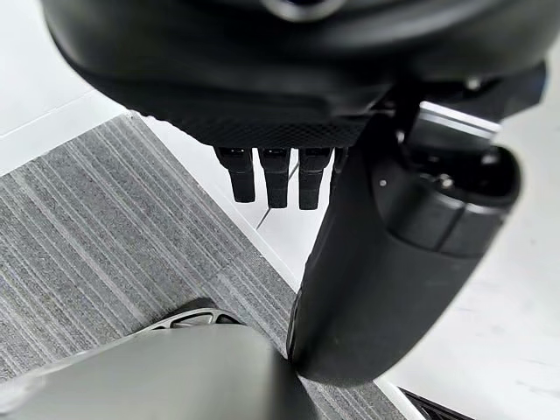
How far away does the surface at <64, 336> sit from the point where this was shot? (Unit: metres) Reply in plain English. -> 0.489 m or so.
I want to know how far the surface at <110, 218> is from the surface at <225, 254>. (Unit: metres) Reply in plain English. -> I'd say 0.250 m.
the depth at the surface at <26, 143>? (Unit: metres) Reply in plain English. -> Roughly 0.503 m.
How far apart, point to point, are the surface at <136, 324> and the surface at <64, 336>? (Unit: metres) Reply in plain English. -> Close to 0.123 m.
